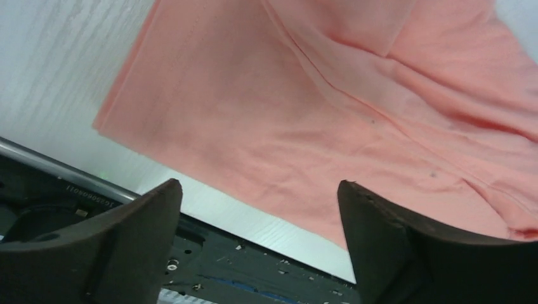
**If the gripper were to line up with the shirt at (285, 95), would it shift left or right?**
Right

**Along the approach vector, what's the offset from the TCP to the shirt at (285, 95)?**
5.9 centimeters

